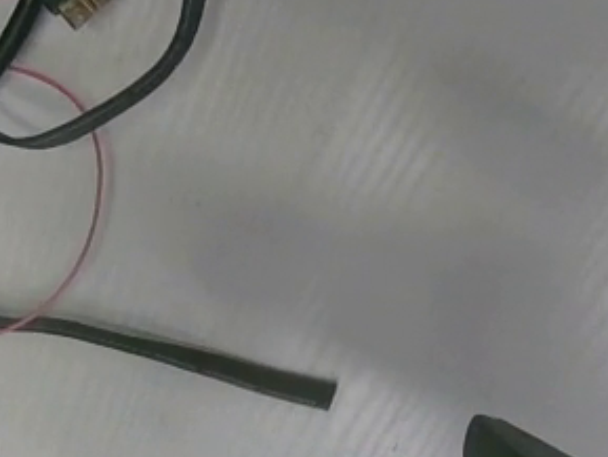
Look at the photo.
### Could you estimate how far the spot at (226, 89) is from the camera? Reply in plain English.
20.3 centimetres, roughly.

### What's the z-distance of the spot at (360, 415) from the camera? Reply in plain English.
It's 20.6 centimetres away.

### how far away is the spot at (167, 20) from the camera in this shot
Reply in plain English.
Estimated at 20.4 centimetres.

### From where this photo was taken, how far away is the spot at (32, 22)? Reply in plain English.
Maybe 20.8 centimetres.

